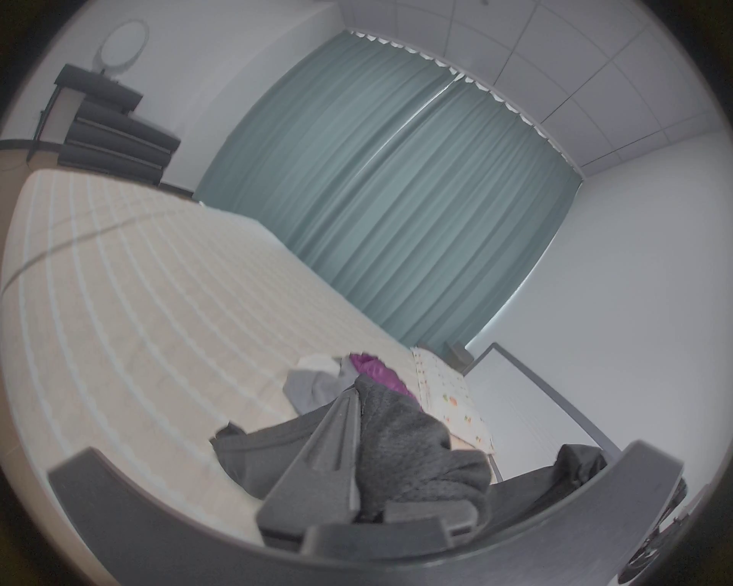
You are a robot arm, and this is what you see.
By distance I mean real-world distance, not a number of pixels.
> So how far is pixel (266, 281) from pixel (205, 358)?
1.6 feet
> How far do you reckon pixel (431, 285) is from pixel (281, 322)?
4.2 feet
> How much distance separates the camera from pixel (350, 126)?
4.8 feet
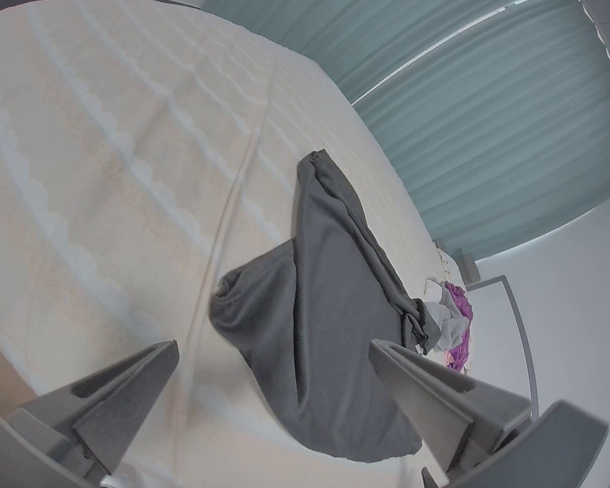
> So how far is pixel (429, 274) from pixel (462, 272)?
3.9 feet
> How far do you reckon pixel (353, 183) is from pixel (248, 206)?
1.1 feet
> How much distance separates the camera from pixel (336, 387)?
0.6 feet
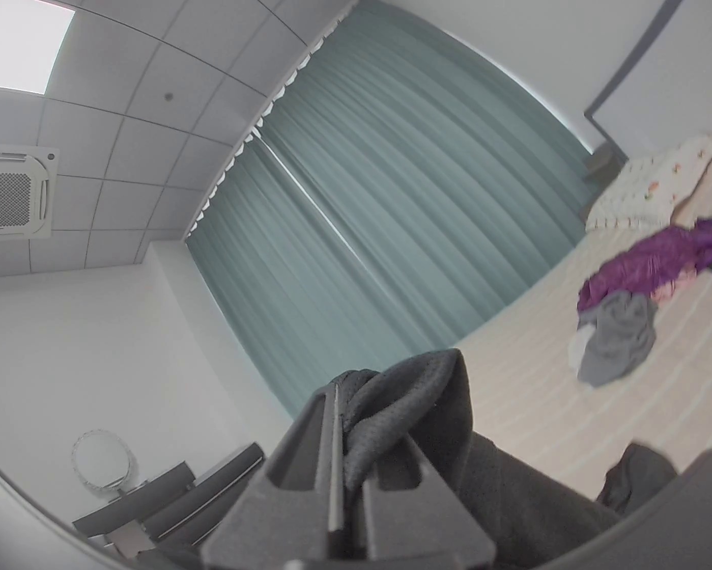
> So how far is pixel (195, 288) from pixel (541, 190)?
10.7 feet
> How far do you reckon pixel (268, 399) is from pixel (546, 186)?
9.7 feet
> How much distance separates the camera from pixel (281, 160)?
6.9 feet
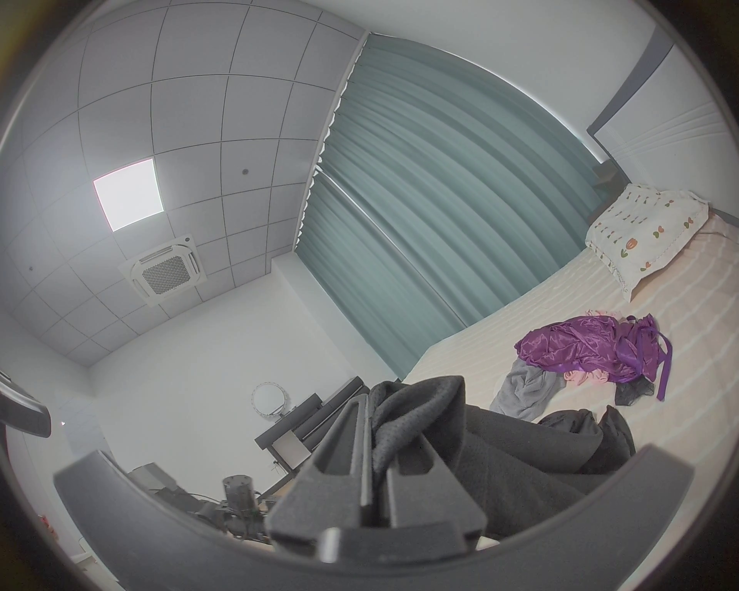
> So how far is pixel (206, 224) from pixel (241, 284)?
4.9 feet
> How far do you reckon pixel (365, 238) is from pixel (366, 297)?
2.6 feet
> How much distance separates the camera from pixel (365, 238)?
7.3 feet
